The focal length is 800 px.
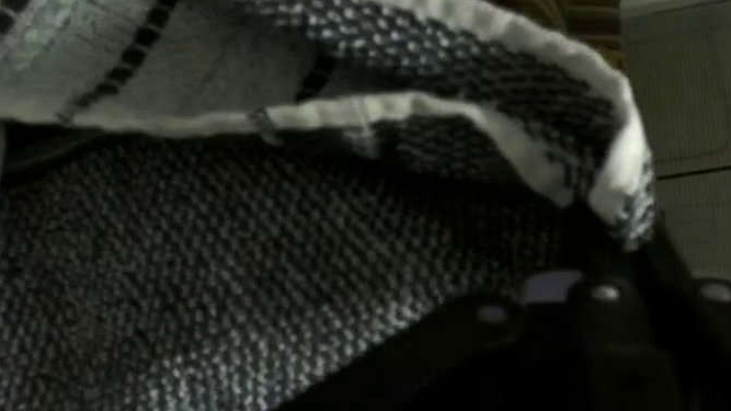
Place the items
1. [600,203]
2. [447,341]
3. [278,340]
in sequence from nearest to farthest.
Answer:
[447,341]
[600,203]
[278,340]

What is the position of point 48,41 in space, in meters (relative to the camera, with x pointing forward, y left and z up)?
(0.190, 0.070, 0.037)

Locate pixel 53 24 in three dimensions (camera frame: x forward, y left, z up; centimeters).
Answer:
(18.9, 6.9, 4.1)

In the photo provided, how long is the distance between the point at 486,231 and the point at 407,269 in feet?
0.063

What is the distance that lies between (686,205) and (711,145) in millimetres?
347

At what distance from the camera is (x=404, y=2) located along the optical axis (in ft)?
0.510

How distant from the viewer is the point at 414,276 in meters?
0.176

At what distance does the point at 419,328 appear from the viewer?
118 millimetres

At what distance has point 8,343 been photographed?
206 mm

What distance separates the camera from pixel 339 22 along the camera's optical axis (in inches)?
6.38

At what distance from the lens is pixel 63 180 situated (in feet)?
0.710

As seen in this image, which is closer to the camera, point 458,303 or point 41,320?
point 458,303

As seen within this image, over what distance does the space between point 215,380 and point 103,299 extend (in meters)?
0.036

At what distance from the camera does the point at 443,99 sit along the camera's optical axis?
0.165m

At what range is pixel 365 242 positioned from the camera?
18.0cm

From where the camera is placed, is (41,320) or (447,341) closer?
(447,341)

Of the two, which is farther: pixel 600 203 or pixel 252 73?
pixel 252 73

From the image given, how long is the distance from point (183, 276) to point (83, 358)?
3.0cm

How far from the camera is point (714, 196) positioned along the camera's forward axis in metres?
3.903

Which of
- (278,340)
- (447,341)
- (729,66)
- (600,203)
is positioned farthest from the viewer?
(729,66)

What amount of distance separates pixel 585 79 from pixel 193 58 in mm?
92

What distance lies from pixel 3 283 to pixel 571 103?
0.146 metres

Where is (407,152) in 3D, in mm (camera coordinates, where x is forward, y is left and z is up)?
(172, -9, 11)
